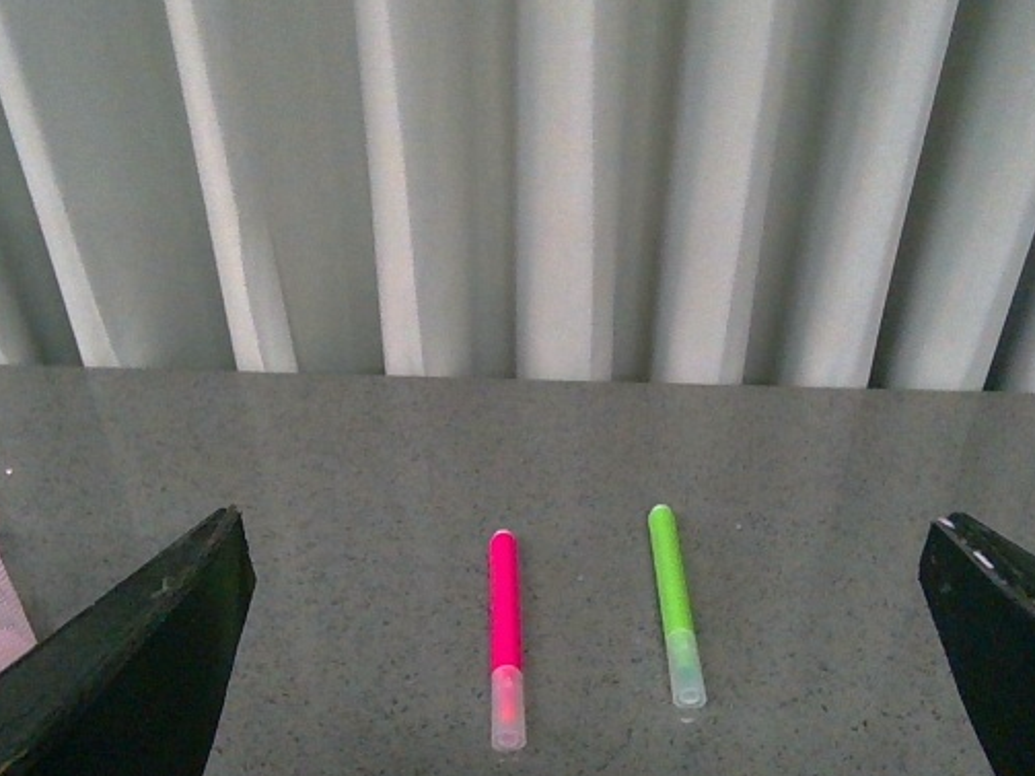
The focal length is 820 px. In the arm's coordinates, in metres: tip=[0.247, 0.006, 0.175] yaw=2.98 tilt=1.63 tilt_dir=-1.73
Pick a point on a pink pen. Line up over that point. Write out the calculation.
Pink pen: pixel (507, 589)
Going straight down, the gripper lands: below the image
Offset right in the image ~ -0.015 m
Offset up in the image ~ 0.254 m
Image right, in the arm's axes = (cos(yaw), sin(yaw)) = (cos(2.98), sin(2.98)) = (-0.987, 0.161)
Image up, in the arm's axes = (-sin(yaw), cos(yaw)) = (-0.161, -0.987)
Move = offset right * image right + offset up * image up = -0.015 * (-0.987, 0.161) + 0.254 * (-0.161, -0.987) = (-0.026, -0.253) m
New position = tip + move = (0.247, 0.006) + (-0.026, -0.253) = (0.221, -0.247) m
Distance to move = sqrt((-0.026)**2 + (-0.253)**2) = 0.254 m
Lined up already (within 0.02 m)? 0.254 >= 0.02, so no
